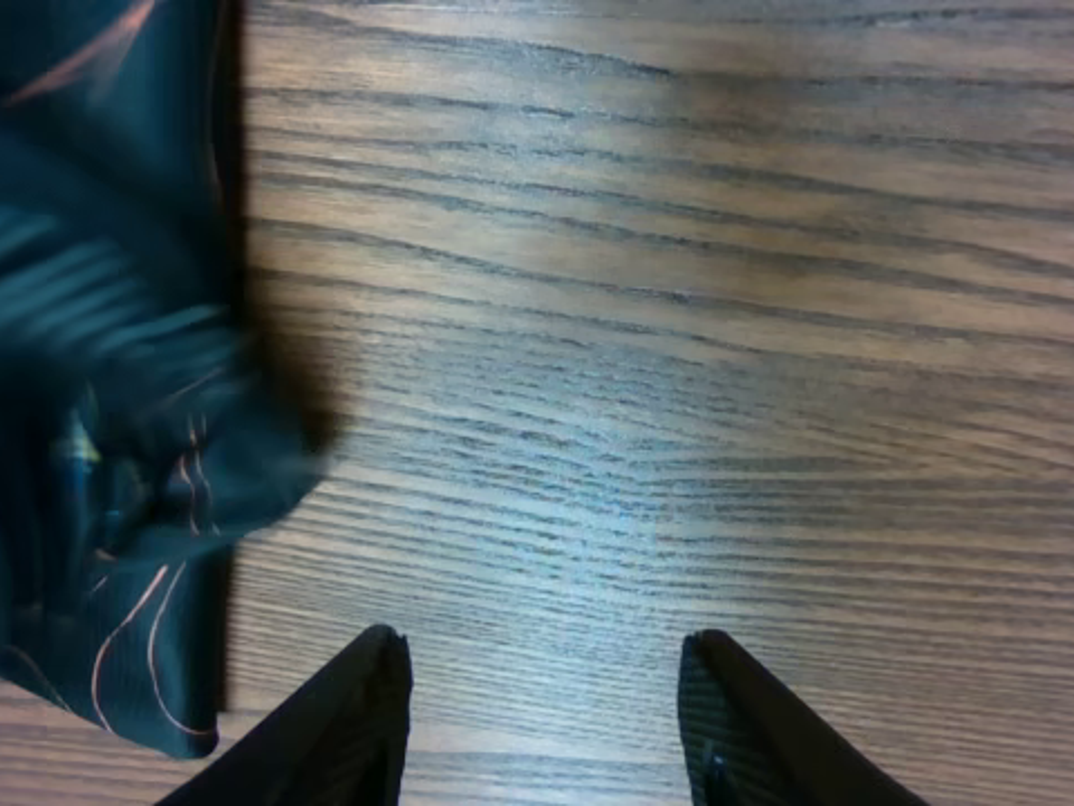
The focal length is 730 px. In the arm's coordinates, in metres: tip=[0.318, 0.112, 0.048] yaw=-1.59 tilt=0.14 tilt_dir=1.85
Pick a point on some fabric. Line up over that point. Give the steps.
Fabric: at (68, 437)
Spot straight below the gripper: (579, 448)
Offset right in the image ≈ -0.108 m
Offset up in the image ≈ -0.003 m
Image right, in the arm's axes = (cos(yaw), sin(yaw)) = (cos(-1.59), sin(-1.59)) = (-0.019, -1.000)
Image up, in the arm's axes = (-sin(yaw), cos(yaw)) = (1.000, -0.019)
Move = offset right · image right + offset up · image up = -0.108 · (-0.019, -1.000) + (-0.003) · (1.000, -0.019) = (-0.001, 0.108) m
Goal = tip + move = (0.318, 0.112) + (-0.001, 0.108) = (0.317, 0.220) m
Length of the move = √((-0.001)² + 0.108²) = 0.108 m
Lined up before moving (within 0.02 m)? 0.108 ≥ 0.02, so no
